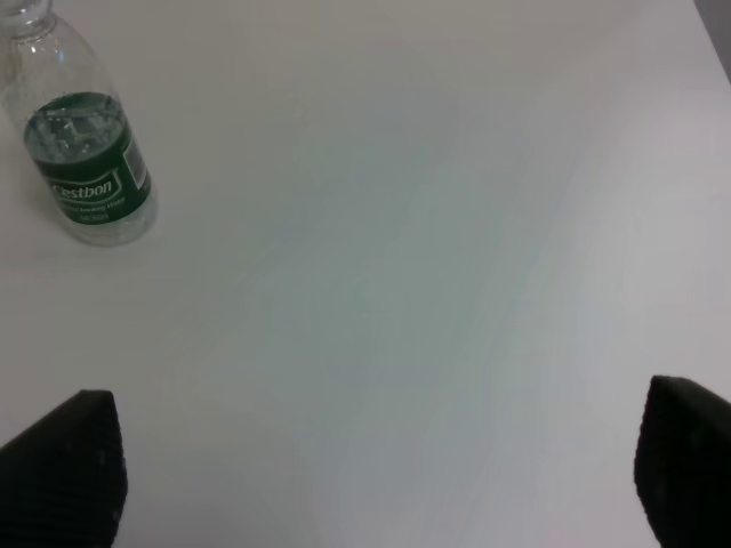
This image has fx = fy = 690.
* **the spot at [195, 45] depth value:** 21.8 inches
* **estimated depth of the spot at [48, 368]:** 14.8 inches
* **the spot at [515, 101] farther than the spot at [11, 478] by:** 17.4 inches
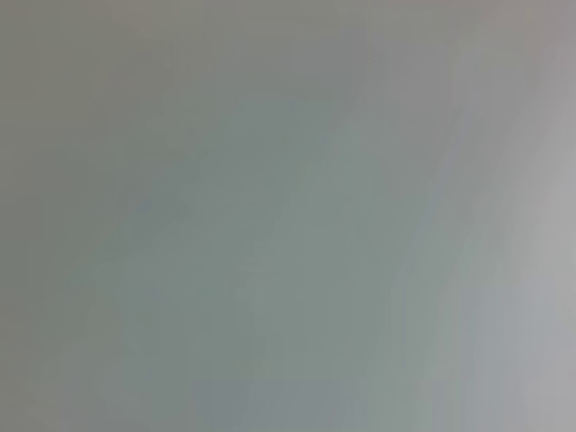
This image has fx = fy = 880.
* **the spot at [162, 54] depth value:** 20.3 inches
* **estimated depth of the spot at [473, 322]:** 16.2 inches
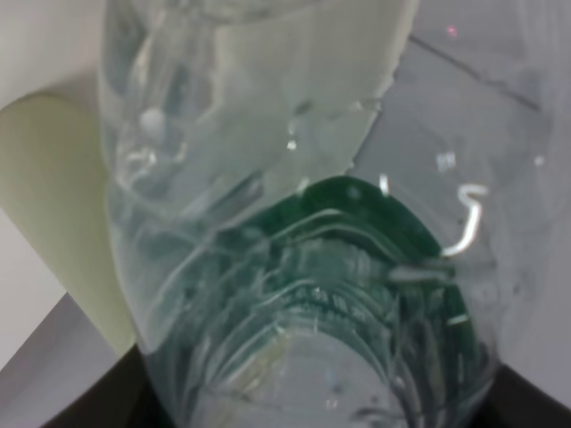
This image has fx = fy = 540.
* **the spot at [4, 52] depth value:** 8.2 inches
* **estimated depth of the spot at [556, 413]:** 3.3 inches
